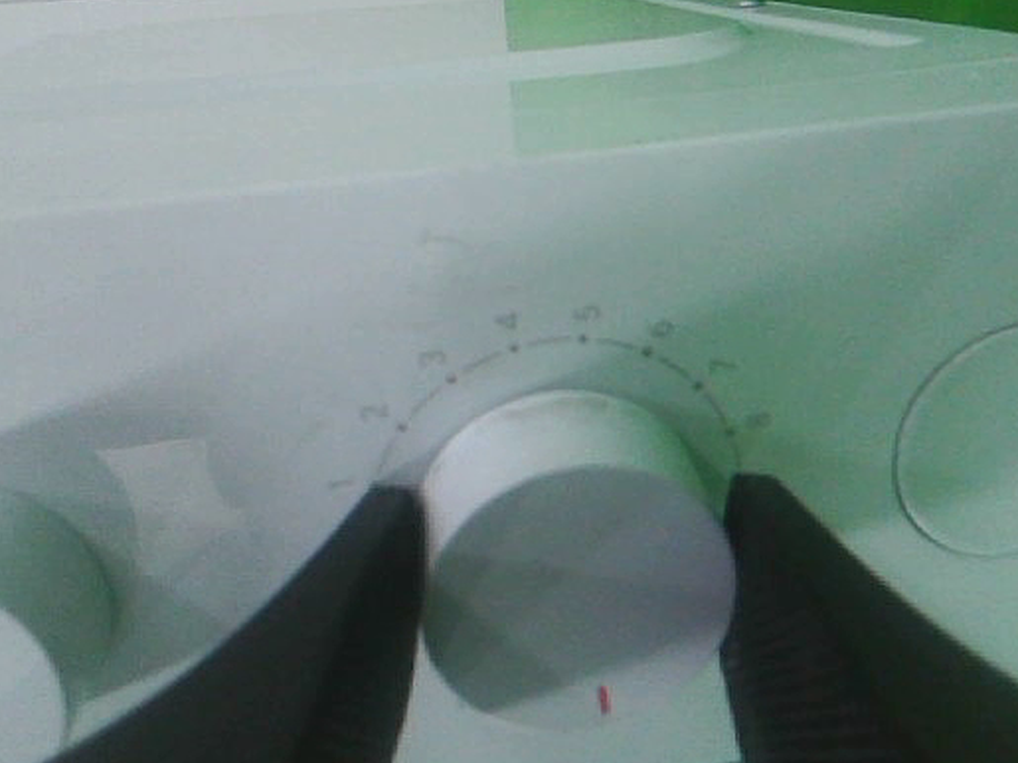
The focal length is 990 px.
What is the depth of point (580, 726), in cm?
11.4
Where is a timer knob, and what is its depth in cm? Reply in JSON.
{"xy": [564, 599], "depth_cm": 10.8}
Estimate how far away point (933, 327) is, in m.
0.12
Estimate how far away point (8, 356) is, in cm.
10.6
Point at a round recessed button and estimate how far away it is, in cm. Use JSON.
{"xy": [1017, 439], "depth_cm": 13.2}
